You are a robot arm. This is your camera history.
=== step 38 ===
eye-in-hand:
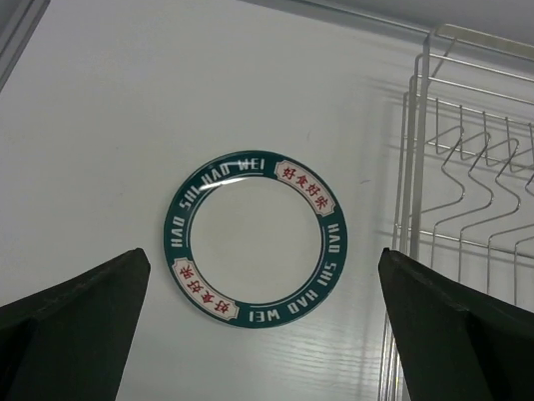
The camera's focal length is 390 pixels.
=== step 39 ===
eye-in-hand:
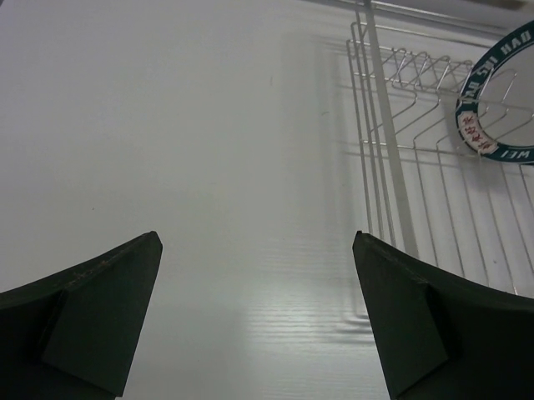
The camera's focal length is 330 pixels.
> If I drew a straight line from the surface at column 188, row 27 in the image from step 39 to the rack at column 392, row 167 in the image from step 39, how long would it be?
33.1 cm.
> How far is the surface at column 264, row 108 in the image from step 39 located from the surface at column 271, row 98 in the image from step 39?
2.0 cm.
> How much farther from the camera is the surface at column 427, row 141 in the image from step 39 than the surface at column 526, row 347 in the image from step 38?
37.5 cm.
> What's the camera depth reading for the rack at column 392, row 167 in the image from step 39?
40.5 cm.
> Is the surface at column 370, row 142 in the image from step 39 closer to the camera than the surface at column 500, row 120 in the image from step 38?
Yes.
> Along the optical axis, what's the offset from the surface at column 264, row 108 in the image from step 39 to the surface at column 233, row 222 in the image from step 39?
-6.9 cm.
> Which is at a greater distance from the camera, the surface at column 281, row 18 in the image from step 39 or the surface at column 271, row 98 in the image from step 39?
The surface at column 281, row 18 in the image from step 39.
